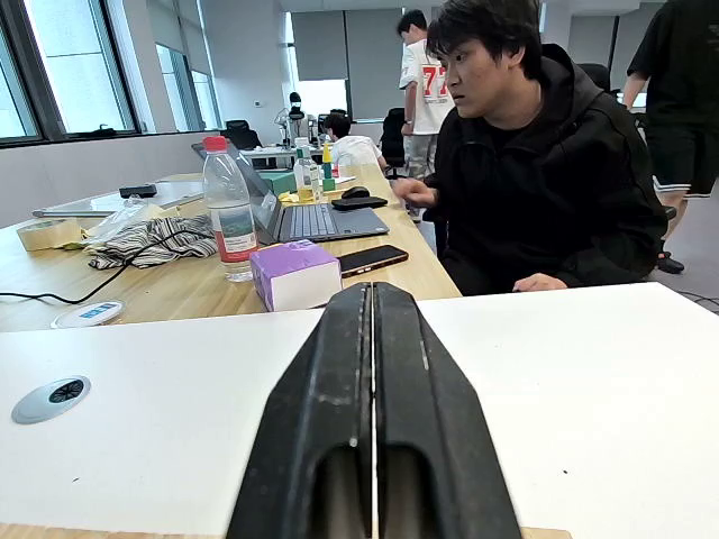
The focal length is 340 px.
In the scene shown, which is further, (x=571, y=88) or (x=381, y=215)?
(x=381, y=215)

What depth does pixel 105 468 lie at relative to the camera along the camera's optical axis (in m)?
0.252

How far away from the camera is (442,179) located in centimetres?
92.1

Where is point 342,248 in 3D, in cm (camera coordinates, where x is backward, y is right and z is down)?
(-72.7, -5.4, -6.8)

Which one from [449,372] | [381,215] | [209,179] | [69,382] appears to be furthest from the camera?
[381,215]

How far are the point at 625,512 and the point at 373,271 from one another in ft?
1.490

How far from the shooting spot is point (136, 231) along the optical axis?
28.20 inches

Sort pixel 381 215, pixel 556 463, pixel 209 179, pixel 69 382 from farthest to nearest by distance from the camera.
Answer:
pixel 381 215 → pixel 209 179 → pixel 69 382 → pixel 556 463

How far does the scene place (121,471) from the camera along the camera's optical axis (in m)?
0.249

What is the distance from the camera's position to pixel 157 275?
0.634 meters

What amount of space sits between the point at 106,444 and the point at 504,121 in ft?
2.801

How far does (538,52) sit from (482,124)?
0.543 ft

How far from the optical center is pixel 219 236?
557 mm

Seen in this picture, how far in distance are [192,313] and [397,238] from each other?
18.42 inches

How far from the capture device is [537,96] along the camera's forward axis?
28.60 inches

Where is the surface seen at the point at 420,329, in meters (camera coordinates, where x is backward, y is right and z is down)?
(-0.069, 0.011, 0.010)

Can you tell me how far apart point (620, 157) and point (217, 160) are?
715mm

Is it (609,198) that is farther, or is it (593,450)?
(609,198)

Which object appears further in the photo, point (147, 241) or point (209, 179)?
point (147, 241)

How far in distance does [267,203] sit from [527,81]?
65.7cm

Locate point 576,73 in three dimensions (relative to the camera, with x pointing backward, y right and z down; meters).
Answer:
(-0.698, 0.428, -0.423)

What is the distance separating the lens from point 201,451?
262 millimetres

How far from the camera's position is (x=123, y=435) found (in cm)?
28.0
